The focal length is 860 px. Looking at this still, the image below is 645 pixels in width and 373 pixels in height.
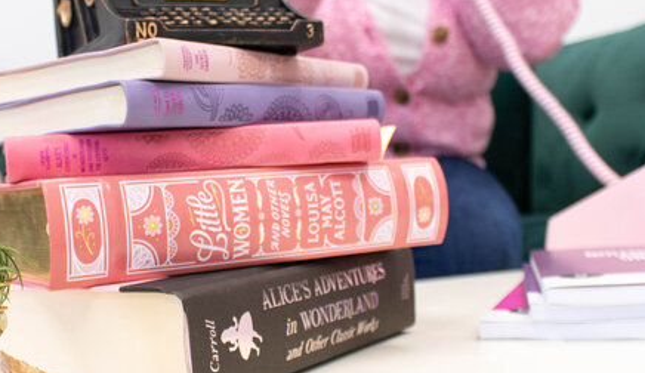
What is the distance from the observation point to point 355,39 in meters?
1.23

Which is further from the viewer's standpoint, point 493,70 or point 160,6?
point 493,70

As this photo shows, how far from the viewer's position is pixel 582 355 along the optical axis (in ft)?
1.94

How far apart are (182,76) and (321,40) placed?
138mm

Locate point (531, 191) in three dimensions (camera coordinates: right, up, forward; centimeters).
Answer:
(53, -1, 228)

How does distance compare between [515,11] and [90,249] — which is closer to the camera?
[90,249]

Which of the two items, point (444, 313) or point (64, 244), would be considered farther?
point (444, 313)

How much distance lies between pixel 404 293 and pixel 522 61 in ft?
2.49

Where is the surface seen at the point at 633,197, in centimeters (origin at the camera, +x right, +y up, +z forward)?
(37, -1, 107)

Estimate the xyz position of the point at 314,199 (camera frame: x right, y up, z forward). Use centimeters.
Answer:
(-1, -1, 58)

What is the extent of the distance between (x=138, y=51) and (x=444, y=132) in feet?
2.97

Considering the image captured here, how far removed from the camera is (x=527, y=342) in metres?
0.64

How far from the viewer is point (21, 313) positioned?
1.74ft

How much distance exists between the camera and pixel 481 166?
146 cm

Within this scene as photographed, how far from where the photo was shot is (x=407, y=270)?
2.23 ft

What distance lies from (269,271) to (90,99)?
0.15m

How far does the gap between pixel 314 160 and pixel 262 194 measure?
5 cm

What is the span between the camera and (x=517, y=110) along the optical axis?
2302 mm

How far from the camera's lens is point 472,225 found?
1330 mm

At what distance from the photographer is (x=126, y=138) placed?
20.7 inches

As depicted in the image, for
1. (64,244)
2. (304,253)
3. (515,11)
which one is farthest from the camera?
(515,11)

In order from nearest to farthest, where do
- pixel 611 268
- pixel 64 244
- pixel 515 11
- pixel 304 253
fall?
pixel 64 244, pixel 304 253, pixel 611 268, pixel 515 11

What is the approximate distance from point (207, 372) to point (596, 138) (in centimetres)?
166
